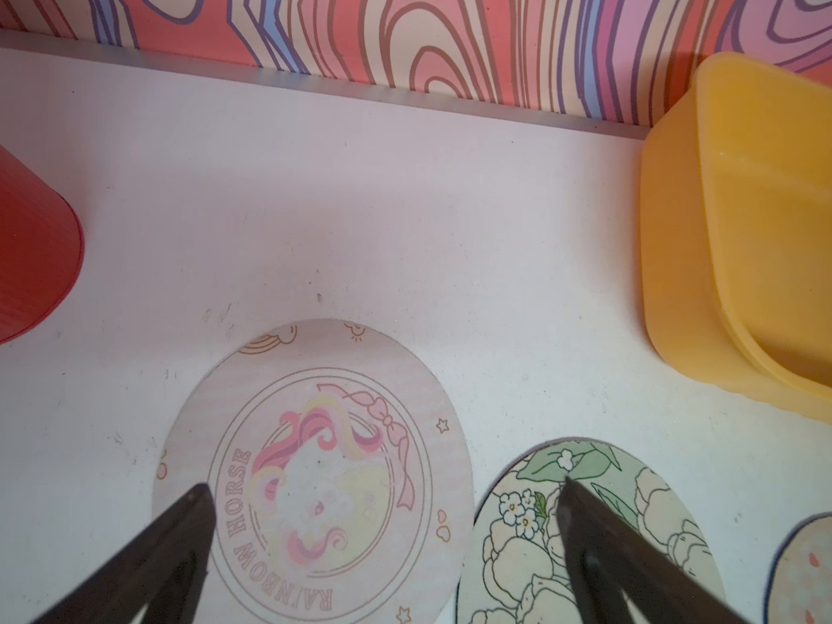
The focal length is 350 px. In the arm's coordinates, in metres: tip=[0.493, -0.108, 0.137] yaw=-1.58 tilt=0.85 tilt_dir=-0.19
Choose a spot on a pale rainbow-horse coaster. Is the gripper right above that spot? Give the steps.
Pale rainbow-horse coaster: at (314, 475)
Where the gripper would land: (340, 475)
Gap right in the picture ≈ -0.015 m
Gap up in the picture ≈ 0.001 m
Picture right, in the arm's axes = (cos(yaw), sin(yaw)) = (cos(-1.58), sin(-1.58)) = (-0.009, -1.000)
Picture up, in the arm's axes = (-sin(yaw), cos(yaw)) = (1.000, -0.009)
Move = gap right * picture right + gap up * picture up = -0.015 * (-0.009, -1.000) + 0.001 * (1.000, -0.009) = (0.001, 0.015) m
Goal = tip + move = (0.493, -0.108) + (0.001, 0.015) = (0.494, -0.093) m
Distance to move = sqrt(0.001^2 + 0.015^2) = 0.015 m
Lined up (within 0.02 m)? 0.015 < 0.02, so yes
